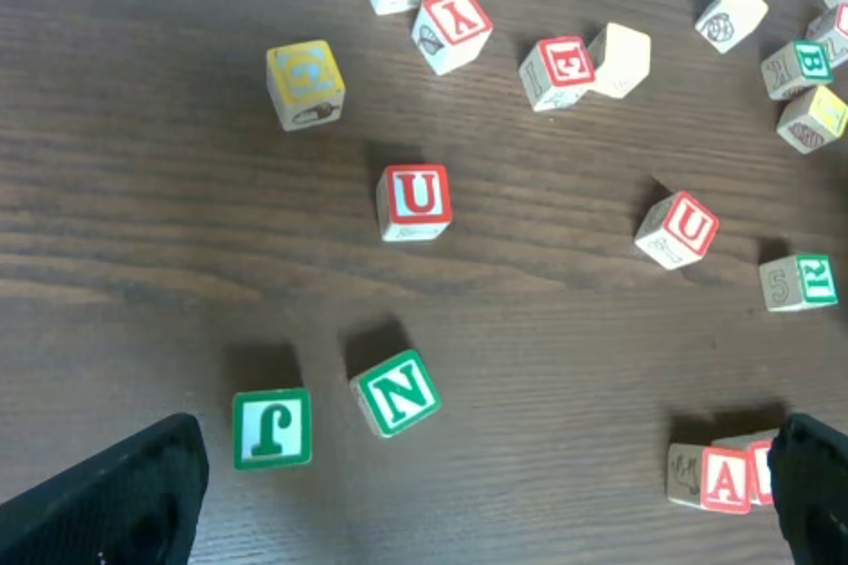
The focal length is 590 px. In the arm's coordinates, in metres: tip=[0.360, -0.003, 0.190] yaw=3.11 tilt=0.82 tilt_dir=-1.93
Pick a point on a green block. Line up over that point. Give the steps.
Green block: pixel (396, 393)
Where the gripper would land: (340, 436)
Offset right in the image ≈ 0.019 m
Offset up in the image ≈ 0.019 m
Image right, in the arm's axes = (cos(yaw), sin(yaw)) = (cos(3.11), sin(3.11)) = (-1.000, 0.032)
Image up, in the arm's axes = (-sin(yaw), cos(yaw)) = (-0.032, -1.000)
Move = offset right × image right + offset up × image up = 0.019 × (-1.000, 0.032) + 0.019 × (-0.032, -1.000) = (-0.020, -0.018) m
New position = tip + move = (0.360, -0.003) + (-0.020, -0.018) = (0.340, -0.021) m
Length of the move = √((-0.020)² + (-0.018)²) = 0.027 m
Lined up before moving (within 0.02 m)? 0.027 ≥ 0.02, so no
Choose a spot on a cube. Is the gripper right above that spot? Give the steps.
Cube: pixel (272, 412)
Where the gripper would land: (340, 436)
Offset right in the image ≈ -0.031 m
Offset up in the image ≈ 0.009 m
Image right, in the arm's axes = (cos(yaw), sin(yaw)) = (cos(3.11), sin(3.11)) = (-1.000, 0.032)
Image up, in the arm's axes = (-sin(yaw), cos(yaw)) = (-0.032, -1.000)
Move = offset right × image right + offset up × image up = -0.031 × (-1.000, 0.032) + 0.009 × (-0.032, -1.000) = (0.031, -0.010) m
New position = tip + move = (0.360, -0.003) + (0.031, -0.010) = (0.391, -0.013) m
Length of the move = √(0.031² + (-0.010)²) = 0.033 m
Lined up (within 0.02 m)? 0.033 ≥ 0.02, so no
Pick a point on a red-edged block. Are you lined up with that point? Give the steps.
Red-edged block: pixel (724, 499)
Where the gripper would land: (340, 436)
Offset right in the image ≈ 0.190 m
Offset up in the image ≈ -0.029 m
Image right, in the arm's axes = (cos(yaw), sin(yaw)) = (cos(3.11), sin(3.11)) = (-1.000, 0.032)
Image up, in the arm's axes = (-sin(yaw), cos(yaw)) = (-0.032, -1.000)
Move = offset right × image right + offset up × image up = 0.190 × (-1.000, 0.032) + (-0.029) × (-0.032, -1.000) = (-0.189, 0.035) m
New position = tip + move = (0.360, -0.003) + (-0.189, 0.035) = (0.171, 0.032) m
Length of the move = √((-0.189)² + 0.035²) = 0.192 m
Lined up (within 0.02 m)? 0.192 ≥ 0.02, so no
